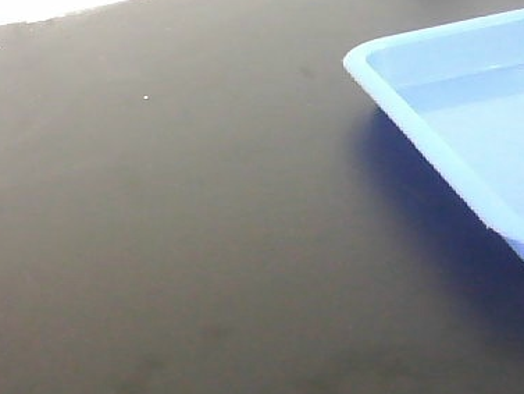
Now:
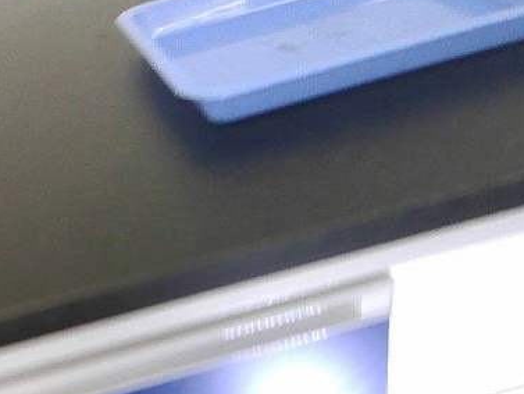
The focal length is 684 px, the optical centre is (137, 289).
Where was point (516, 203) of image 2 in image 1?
out of view
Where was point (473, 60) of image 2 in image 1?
out of view
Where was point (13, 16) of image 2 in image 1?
[180, 29]
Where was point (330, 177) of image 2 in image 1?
out of view
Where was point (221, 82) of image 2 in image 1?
[522, 185]
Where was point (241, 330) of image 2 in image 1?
out of view
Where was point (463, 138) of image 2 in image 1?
out of view
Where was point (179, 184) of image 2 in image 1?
out of view
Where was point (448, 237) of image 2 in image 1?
out of view
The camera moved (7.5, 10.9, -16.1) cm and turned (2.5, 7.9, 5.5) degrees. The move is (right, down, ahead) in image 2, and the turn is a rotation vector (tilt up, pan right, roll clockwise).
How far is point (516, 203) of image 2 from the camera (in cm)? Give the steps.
In image 1: out of view, so can't triangulate
Depth ≈ 38.0 cm
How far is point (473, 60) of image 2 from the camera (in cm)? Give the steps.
In image 1: out of view, so can't triangulate
Depth ≈ 49.3 cm
